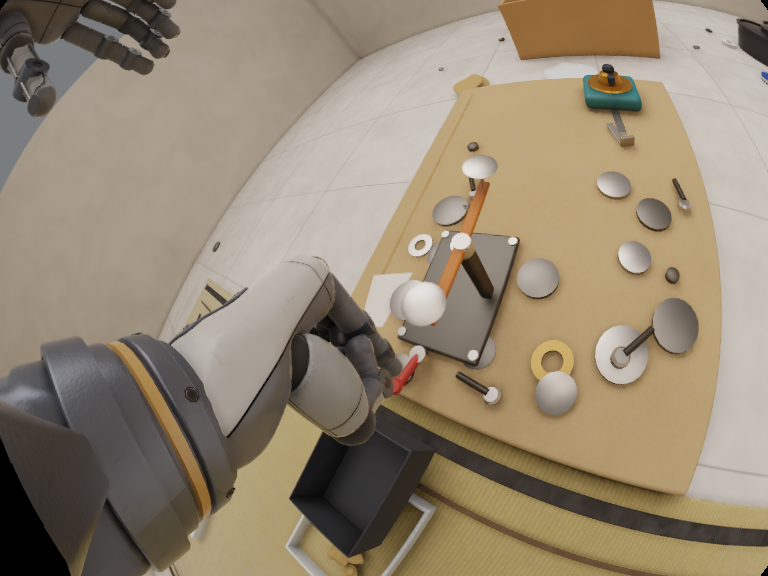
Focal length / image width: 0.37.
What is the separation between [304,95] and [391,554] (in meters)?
3.10

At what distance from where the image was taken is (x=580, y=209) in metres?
0.42

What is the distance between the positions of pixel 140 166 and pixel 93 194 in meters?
0.42

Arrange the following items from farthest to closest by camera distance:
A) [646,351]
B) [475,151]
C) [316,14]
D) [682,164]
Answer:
[316,14]
[475,151]
[682,164]
[646,351]

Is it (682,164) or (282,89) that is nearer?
(682,164)

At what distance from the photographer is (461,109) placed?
30.68 inches

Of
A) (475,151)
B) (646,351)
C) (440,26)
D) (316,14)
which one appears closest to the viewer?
(646,351)

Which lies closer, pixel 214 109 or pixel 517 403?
pixel 517 403

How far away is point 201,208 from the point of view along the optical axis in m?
1.86

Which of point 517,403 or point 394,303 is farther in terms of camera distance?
point 394,303

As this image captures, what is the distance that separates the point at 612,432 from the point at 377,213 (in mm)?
779

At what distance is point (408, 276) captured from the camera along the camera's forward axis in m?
0.57

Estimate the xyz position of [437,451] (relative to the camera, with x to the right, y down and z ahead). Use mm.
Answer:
(89, 271, 415)

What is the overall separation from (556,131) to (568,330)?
19.44 inches

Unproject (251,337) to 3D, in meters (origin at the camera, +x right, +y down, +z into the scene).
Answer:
(-0.039, 0.015, 0.078)

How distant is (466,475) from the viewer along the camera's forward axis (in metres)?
0.37

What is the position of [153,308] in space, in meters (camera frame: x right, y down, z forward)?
(-1.764, 0.157, 1.687)

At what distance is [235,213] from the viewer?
1.80 metres

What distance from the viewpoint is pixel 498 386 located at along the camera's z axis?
0.38 metres

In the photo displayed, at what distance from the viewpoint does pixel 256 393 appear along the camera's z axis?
70mm

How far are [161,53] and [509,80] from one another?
3.814ft

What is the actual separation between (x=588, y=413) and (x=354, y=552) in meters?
0.38

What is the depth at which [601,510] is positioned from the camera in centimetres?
22.8
